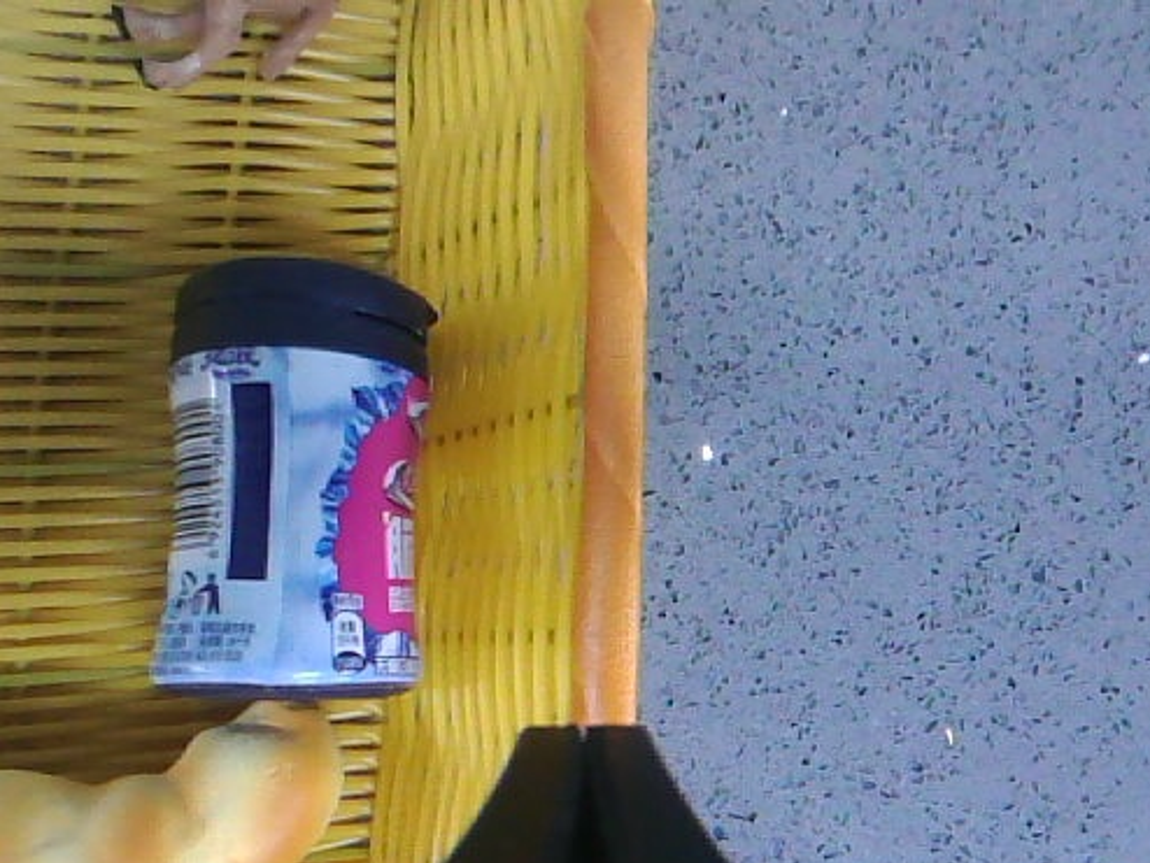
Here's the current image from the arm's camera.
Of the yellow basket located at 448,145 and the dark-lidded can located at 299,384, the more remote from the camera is the yellow basket.
